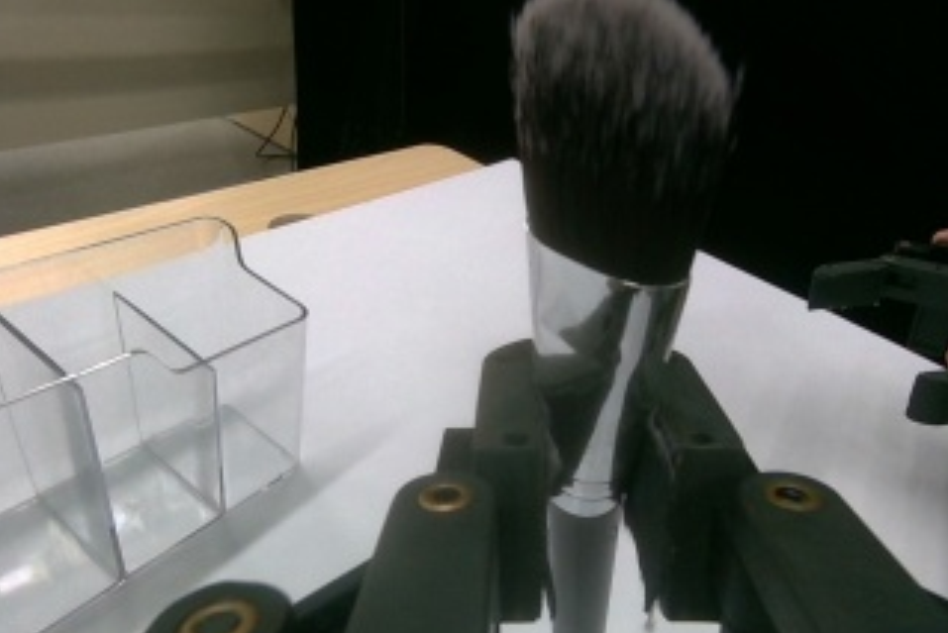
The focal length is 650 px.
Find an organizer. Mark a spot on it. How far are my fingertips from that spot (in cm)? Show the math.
Where the fingertips would meet: pixel (576, 396), depth: about 11.4 cm
Organizer: pixel (111, 479), depth: about 20.5 cm
Forward = object depth - fingertip depth = 20.5 - 11.4 = 9.1 cm
Right of the fingertips: about -14.1 cm
Down from the fingertips: about 3.3 cm
Distance = sqrt(forward^2 + right^2 + down^2) = sqrt(9.1^2 + (-14.1)^2 + 3.3^2) = 17.1 cm
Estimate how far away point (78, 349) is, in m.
0.23
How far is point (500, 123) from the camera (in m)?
1.29
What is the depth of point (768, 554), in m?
0.06
